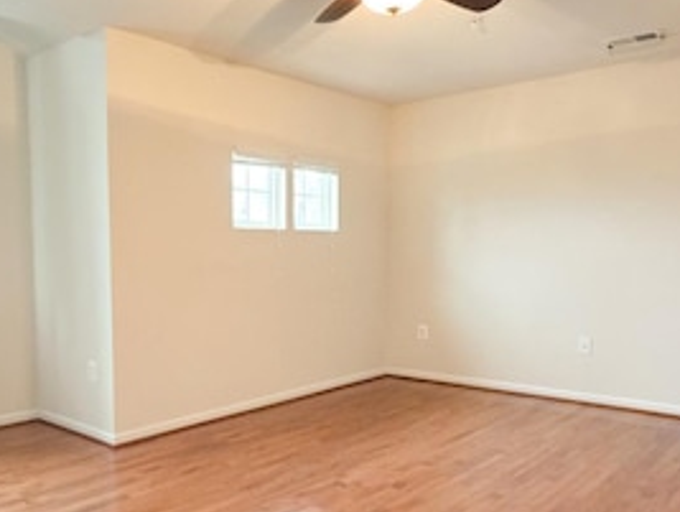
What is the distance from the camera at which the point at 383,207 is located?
605 cm

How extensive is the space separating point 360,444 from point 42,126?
2.92 metres

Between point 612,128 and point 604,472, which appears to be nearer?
point 604,472

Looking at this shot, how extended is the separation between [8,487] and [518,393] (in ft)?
12.8

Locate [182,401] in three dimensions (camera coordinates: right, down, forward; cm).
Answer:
(-106, 96, 408)

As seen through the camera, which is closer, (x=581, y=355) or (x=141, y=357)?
(x=141, y=357)

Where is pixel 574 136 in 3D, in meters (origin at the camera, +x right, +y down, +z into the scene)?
(1.64, -0.85, 5.21)

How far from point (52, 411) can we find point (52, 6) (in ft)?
8.39

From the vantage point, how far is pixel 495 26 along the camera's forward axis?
4.10m

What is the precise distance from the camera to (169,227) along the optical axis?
402cm

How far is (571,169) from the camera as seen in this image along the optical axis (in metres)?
5.22

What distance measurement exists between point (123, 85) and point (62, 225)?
0.98 meters

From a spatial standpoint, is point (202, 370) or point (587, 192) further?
point (587, 192)

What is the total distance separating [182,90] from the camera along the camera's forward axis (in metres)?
4.11

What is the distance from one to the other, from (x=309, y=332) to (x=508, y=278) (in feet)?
5.40

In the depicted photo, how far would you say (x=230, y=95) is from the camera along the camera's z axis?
4454 millimetres

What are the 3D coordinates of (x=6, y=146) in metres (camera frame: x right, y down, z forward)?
(-2.23, -0.73, 4.03)

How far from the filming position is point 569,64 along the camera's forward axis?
499 cm

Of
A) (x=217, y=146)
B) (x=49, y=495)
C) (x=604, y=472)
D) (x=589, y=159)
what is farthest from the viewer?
(x=589, y=159)

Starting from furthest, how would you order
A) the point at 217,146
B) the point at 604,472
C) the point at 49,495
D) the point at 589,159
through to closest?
1. the point at 589,159
2. the point at 217,146
3. the point at 604,472
4. the point at 49,495

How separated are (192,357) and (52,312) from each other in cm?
100

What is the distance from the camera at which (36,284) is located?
4.16 metres

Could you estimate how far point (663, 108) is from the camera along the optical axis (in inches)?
193
